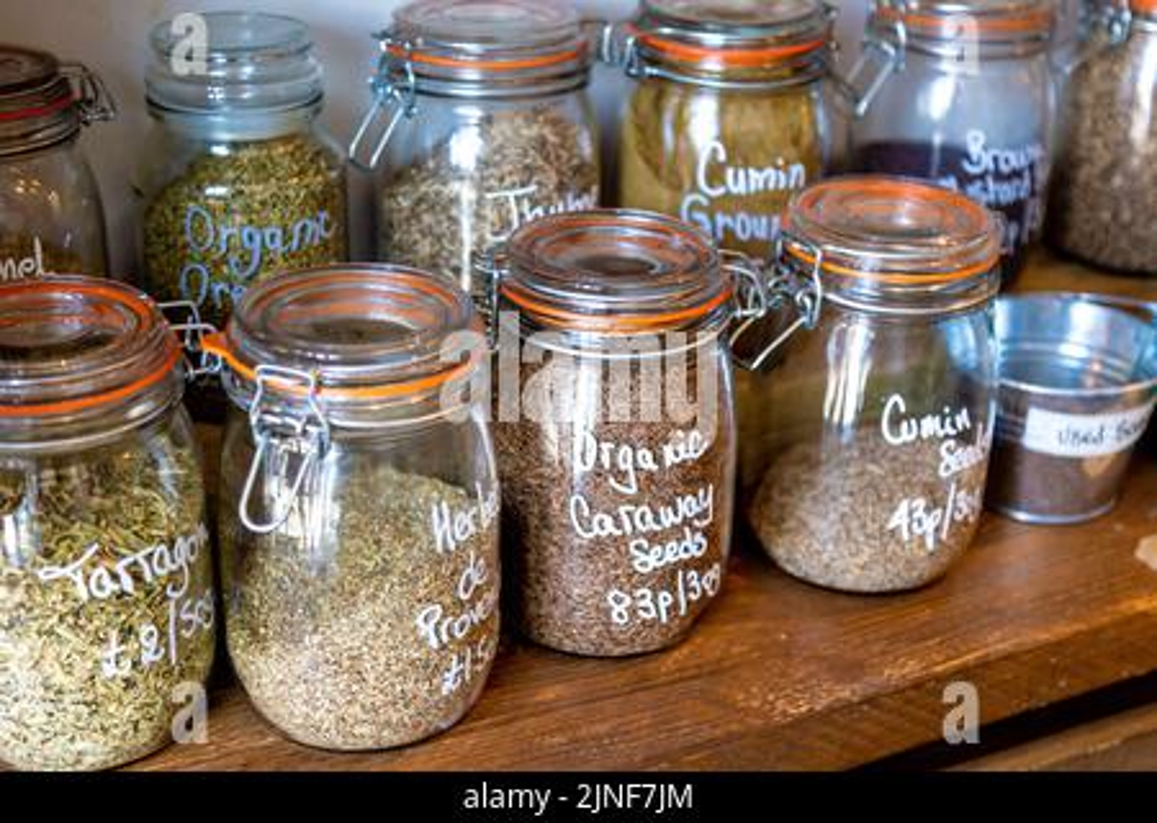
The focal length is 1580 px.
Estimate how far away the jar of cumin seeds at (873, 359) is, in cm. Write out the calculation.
Edge pixels: (878, 176), (865, 593)
Physical span ≈ 24.8 cm
Span in pixels = √((878 - 865)² + (593 - 176)²) = 417 px
Depth = focal length × physical span / span in pixels = 1580 × 24.8 / 417 = 94.0 cm
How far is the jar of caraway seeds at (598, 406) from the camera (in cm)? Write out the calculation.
Edge pixels: (614, 210), (612, 658)
Physical span ≈ 24.0 cm
Span in pixels = √((614 - 612)² + (658 - 210)²) = 448 px
Depth = focal length × physical span / span in pixels = 1580 × 24.0 / 448 = 84.6 cm
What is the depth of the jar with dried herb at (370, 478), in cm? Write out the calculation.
Edge pixels: (339, 264), (376, 750)
Physical span ≈ 23.7 cm
Span in pixels = √((376 - 339)² + (750 - 264)²) = 487 px
Depth = focal length × physical span / span in pixels = 1580 × 23.7 / 487 = 76.9 cm
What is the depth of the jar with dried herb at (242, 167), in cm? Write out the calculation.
Edge pixels: (221, 11), (221, 325)
Physical span ≈ 18.5 cm
Span in pixels = 325 - 11 = 314 px
Depth = focal length × physical span / span in pixels = 1580 × 18.5 / 314 = 93.1 cm
